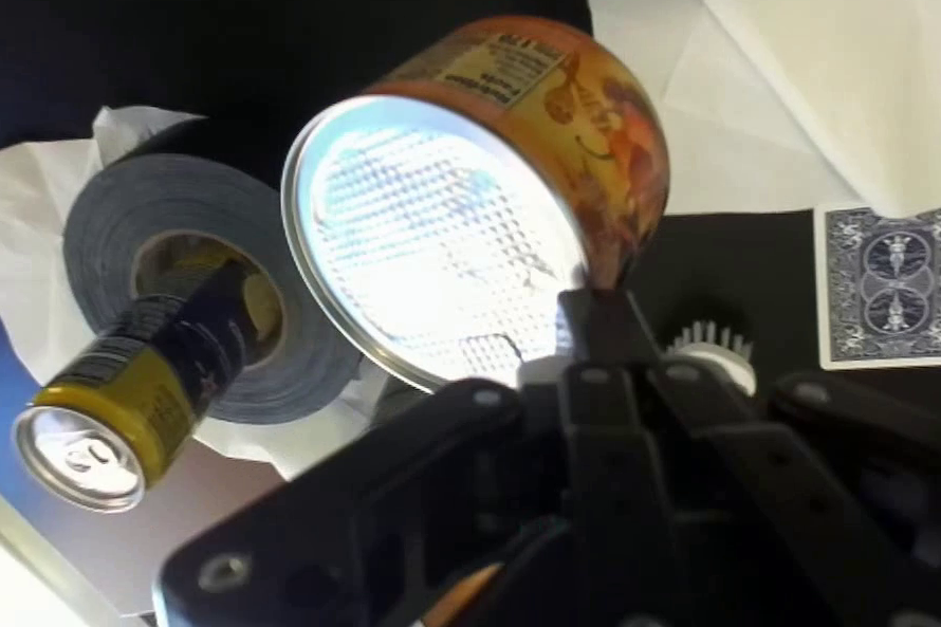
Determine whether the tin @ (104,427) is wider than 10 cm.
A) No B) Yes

A) No

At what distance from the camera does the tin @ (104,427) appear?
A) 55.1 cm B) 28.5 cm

B) 28.5 cm

